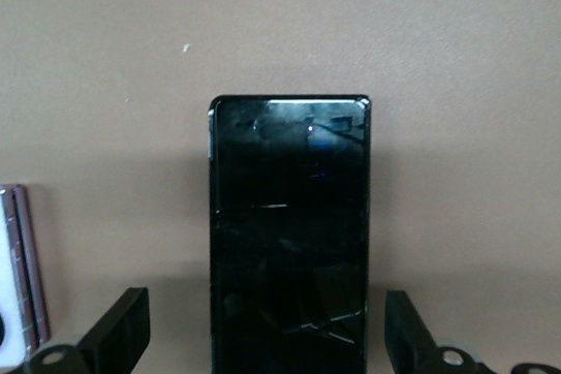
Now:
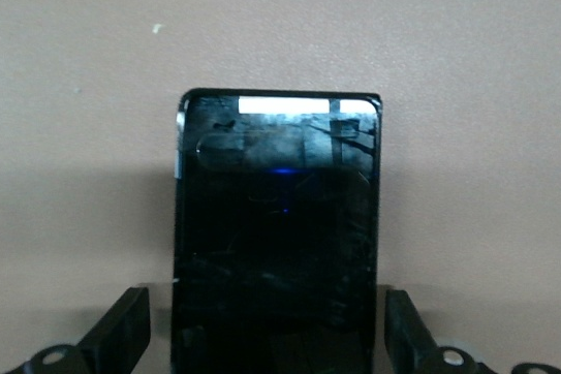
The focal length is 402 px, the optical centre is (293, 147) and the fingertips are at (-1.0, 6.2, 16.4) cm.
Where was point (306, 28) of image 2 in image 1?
[305, 41]
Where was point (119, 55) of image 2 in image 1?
[157, 70]
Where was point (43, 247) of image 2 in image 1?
[111, 221]
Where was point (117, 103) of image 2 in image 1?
[158, 109]
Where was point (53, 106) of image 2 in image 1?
[110, 113]
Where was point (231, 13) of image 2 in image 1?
[244, 32]
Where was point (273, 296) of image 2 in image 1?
[287, 256]
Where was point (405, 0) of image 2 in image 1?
[388, 13]
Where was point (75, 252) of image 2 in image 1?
[135, 224]
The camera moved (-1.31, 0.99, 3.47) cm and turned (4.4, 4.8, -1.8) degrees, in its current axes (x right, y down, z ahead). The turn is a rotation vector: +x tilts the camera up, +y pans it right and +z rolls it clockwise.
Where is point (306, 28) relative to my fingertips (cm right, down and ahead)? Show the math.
Match in image 1: (305, 41)
Lens distortion: small
Without the rotation = (305, 41) rotated by (-4.4, -4.8, 1.8) degrees = (274, 73)
Parallax in y = 73 - 28 = 45 px
Pixels from centre = 73 - 147 = -74 px
Depth = (focal length * move down - pixels from centre * move ahead) / parallax = (402 * 0.99 - (-74) * 3.47) / 45 = (397.98 - (-256.78)) / 45 = 654.76 / 45 = 14.6 cm
Right of the camera = (x - centre x) * depth / focal length = (306 - 293) * 14.6 / 402 = 0.5 cm
Down from the camera = (y - centre y) * depth / focal length = (28 - 147) * 14.6 / 402 = -4.3 cm
Offset = (right, down, depth) - fingertips = (0.5, -4.3, 14.6) - (-1.0, 6.2, 16.4) = (1.5, -10.5, -1.8) cm
Between the fingers? no
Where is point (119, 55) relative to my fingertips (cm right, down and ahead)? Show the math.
Match in image 1: (157, 70)
Lens distortion: small
Without the rotation = (157, 70) rotated by (-4.4, -4.8, 1.8) degrees = (122, 95)
Parallax in y = 95 - 55 = 40 px
Pixels from centre = 95 - 147 = -52 px
Depth = (focal length * move down - pixels from centre * move ahead) / parallax = (402 * 0.99 - (-52) * 3.47) / 40 = (397.98 - (-180.44)) / 40 = 578.42 / 40 = 14.5 cm
Right of the camera = (x - centre x) * depth / focal length = (119 - 293) * 14.5 / 402 = -6.3 cm
Down from the camera = (y - centre y) * depth / focal length = (55 - 147) * 14.5 / 402 = -3.3 cm
Offset = (right, down, depth) - fingertips = (-6.3, -3.3, 14.5) - (-1.0, 6.2, 16.4) = (-5.3, -9.5, -1.9) cm
Between the fingers? no
